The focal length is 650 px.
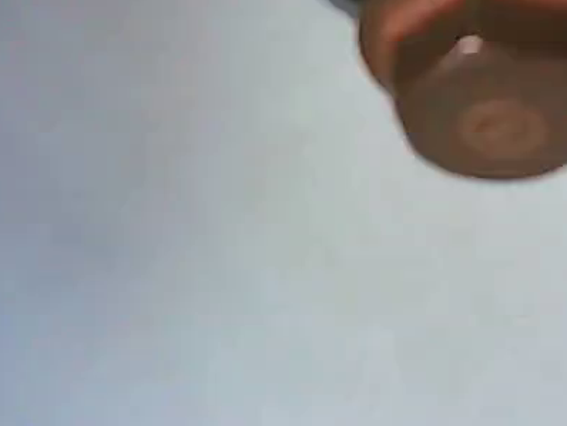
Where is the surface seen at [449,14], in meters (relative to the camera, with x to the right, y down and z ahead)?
(0.017, -0.021, 0.066)

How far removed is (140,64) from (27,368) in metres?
0.151

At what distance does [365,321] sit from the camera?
0.299 m

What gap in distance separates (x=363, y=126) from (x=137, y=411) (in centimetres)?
16.8

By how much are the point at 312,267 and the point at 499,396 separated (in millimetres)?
102

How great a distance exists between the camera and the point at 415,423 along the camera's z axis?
298mm

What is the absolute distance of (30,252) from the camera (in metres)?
0.314

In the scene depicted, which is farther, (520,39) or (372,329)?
(372,329)

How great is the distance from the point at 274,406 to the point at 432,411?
7.2 cm

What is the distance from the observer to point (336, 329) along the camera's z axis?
30.1 cm

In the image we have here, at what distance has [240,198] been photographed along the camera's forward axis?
11.94 inches

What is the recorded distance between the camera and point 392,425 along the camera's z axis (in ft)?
0.983

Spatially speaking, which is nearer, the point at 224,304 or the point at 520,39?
the point at 520,39

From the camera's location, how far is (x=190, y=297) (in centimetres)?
30.7

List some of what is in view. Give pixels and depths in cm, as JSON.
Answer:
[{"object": "bolt", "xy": [497, 50], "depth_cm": 6.3}]

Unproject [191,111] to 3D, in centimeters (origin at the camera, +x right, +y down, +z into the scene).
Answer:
(-4.3, -4.7, 30.3)

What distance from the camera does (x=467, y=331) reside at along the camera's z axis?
29.5 centimetres
